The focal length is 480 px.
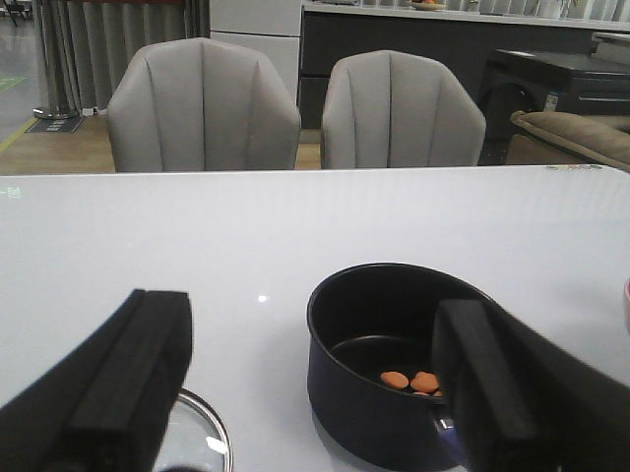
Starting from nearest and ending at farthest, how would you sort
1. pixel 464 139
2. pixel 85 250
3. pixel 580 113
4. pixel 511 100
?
pixel 85 250
pixel 464 139
pixel 580 113
pixel 511 100

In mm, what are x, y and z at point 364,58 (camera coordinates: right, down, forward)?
(138, -442, 1374)

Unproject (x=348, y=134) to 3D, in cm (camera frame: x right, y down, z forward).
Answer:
(9.0, -21.9, 132.0)

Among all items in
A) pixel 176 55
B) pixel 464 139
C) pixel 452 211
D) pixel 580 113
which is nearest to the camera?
pixel 452 211

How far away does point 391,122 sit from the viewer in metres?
1.414

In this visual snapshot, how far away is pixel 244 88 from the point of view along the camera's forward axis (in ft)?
4.245

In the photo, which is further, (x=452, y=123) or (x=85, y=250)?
(x=452, y=123)

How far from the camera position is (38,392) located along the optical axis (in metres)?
0.070

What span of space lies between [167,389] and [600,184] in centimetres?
107.4

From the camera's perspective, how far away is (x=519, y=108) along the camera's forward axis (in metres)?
2.126

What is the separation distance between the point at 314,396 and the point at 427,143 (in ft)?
3.695

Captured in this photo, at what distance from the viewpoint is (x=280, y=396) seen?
16.49 inches

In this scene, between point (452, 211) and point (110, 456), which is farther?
point (452, 211)

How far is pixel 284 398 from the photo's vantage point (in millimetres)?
418

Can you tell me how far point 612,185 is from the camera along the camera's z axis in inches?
38.36

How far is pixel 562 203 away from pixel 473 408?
0.885 metres

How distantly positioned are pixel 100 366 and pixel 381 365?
412mm

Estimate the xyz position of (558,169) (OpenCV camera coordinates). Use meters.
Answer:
(0.517, -0.095, 1.036)

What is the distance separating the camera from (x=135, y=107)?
1185 mm

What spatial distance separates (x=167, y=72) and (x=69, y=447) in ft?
4.249

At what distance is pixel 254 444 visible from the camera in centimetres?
37.7

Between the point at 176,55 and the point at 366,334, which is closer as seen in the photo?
the point at 366,334

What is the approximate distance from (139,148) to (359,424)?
40.25 inches
